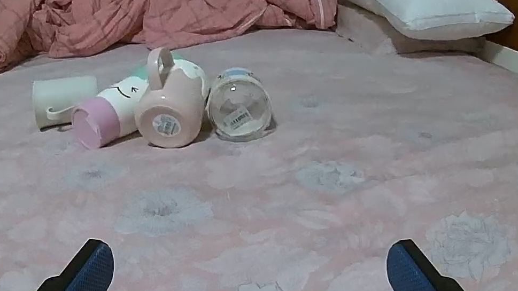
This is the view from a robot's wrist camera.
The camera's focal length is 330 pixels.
If someone slid the white pillow at (427,6) over to the white mug at (53,97), would it travel up or down in the frame? Answer: Down.
In the wrist camera image, does the pink mug at (169,111) need to be moved right or left to be at the white mug at (53,97)? Answer: Left.
If the fingers spread to 140 millimeters, is the pink mug at (169,111) too wide for them? Answer: No.
From the white pillow at (427,6), in which camera directions and by how much does the pink mug at (169,111) lie? Left/right, up/down, forward/back please. Answer: 570 millimeters left; 336 millimeters down; 356 millimeters back.
in terms of distance from the camera, is the white mug at (53,97) farther or closer than the white pillow at (427,6)? Answer: Closer.
